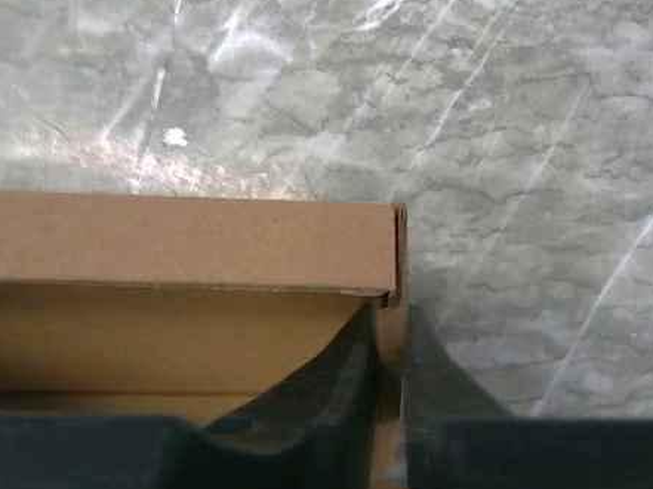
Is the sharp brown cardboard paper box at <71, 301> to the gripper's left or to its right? Left
